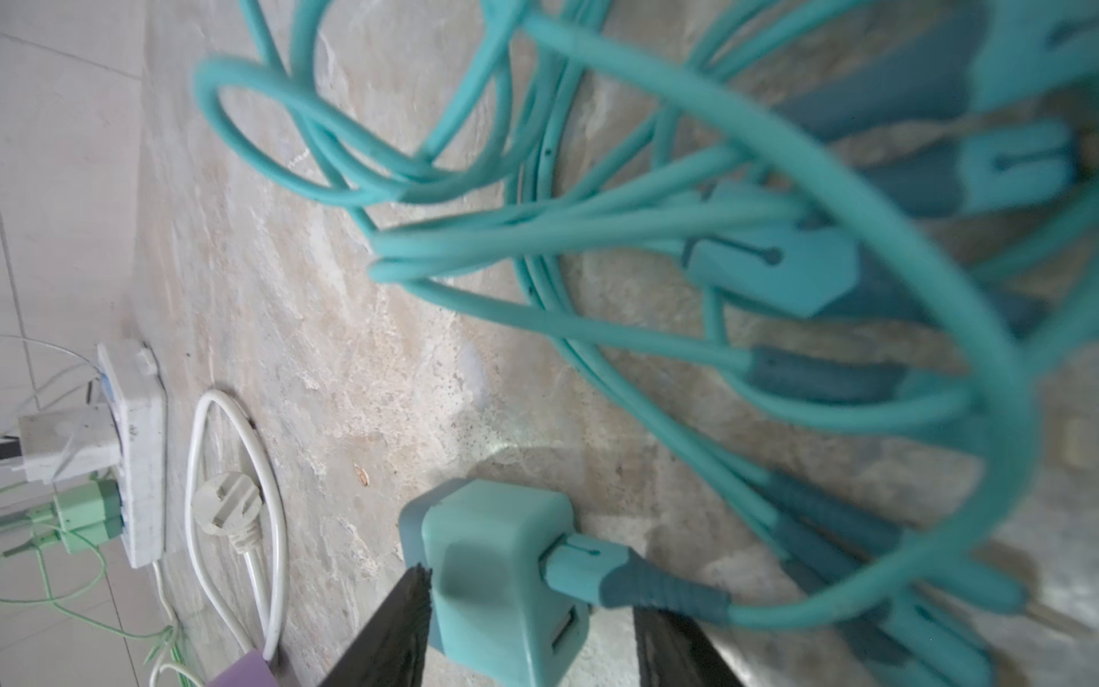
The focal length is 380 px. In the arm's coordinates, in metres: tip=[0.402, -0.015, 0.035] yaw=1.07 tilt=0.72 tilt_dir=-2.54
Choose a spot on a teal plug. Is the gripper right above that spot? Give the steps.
Teal plug: pixel (494, 565)
Where the gripper would land: (525, 591)
Gap right in the picture ≈ -0.003 m
Gap up in the picture ≈ 0.010 m
Picture right, in the arm's axes = (cos(yaw), sin(yaw)) = (cos(1.07), sin(1.07)) = (0.480, 0.877)
Picture up, in the arm's axes = (-sin(yaw), cos(yaw)) = (-0.877, 0.480)
Move = gap right × picture right + gap up × picture up = -0.003 × (0.480, 0.877) + 0.010 × (-0.877, 0.480) = (-0.010, 0.002) m
Target = tip + move = (0.402, -0.015) + (-0.010, 0.002) = (0.392, -0.013) m
Distance to move = √((-0.010)² + 0.002²) = 0.010 m
Lined up (within 0.02 m)? 0.010 < 0.02, so yes
